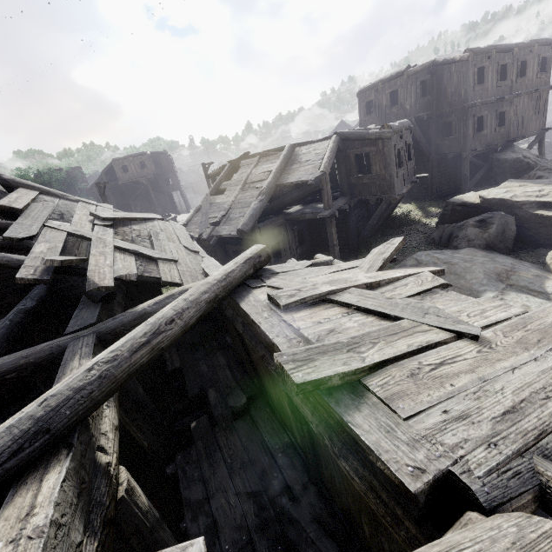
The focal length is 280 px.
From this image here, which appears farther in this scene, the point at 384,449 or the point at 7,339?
the point at 7,339

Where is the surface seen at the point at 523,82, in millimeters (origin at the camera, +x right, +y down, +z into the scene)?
(17055, -13347, 19175)

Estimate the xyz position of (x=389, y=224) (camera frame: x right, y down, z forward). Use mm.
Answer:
(7287, -3287, 17793)

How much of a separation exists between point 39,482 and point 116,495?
0.87 meters

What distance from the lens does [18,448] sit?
226cm

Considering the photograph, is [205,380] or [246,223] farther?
[246,223]

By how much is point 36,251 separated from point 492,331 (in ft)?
21.4

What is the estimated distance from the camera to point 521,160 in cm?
1718

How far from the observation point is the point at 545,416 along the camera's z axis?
1979 millimetres

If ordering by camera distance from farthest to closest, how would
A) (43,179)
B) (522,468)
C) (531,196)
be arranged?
(43,179), (531,196), (522,468)

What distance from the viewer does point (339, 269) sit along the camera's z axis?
210 inches

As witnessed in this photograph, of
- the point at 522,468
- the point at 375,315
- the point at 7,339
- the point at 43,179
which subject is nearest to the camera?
the point at 522,468

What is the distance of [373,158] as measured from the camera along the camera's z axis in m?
12.7

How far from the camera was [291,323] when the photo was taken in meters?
3.42

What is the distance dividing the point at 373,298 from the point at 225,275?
2.25 metres

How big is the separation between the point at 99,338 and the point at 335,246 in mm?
10606

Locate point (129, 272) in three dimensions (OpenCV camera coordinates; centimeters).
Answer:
(-265, -7, 503)

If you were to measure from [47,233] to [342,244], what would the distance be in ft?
42.2

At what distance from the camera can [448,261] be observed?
969 cm

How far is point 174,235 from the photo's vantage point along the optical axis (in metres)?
7.90

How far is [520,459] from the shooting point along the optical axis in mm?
1712

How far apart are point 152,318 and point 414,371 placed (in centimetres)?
299

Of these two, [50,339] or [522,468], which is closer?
[522,468]
